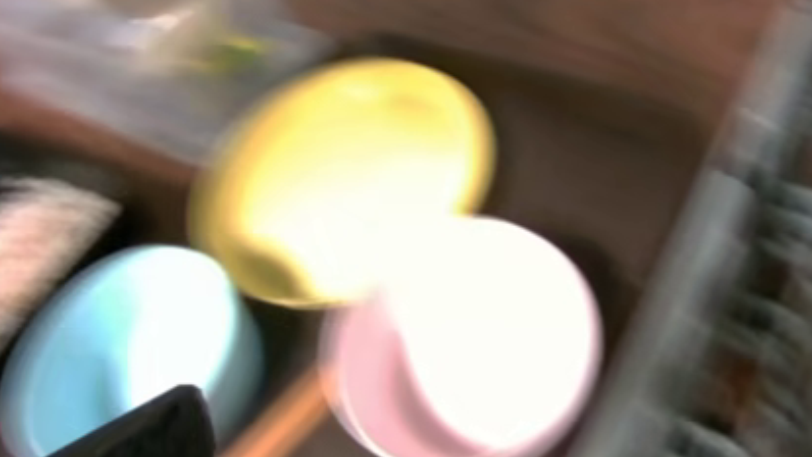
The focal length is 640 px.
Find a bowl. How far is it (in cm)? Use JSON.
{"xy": [461, 354], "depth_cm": 32.3}
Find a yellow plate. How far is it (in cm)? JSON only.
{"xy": [357, 157], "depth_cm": 42.7}
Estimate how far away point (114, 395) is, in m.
0.360
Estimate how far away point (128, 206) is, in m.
0.454
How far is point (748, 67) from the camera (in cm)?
39.6
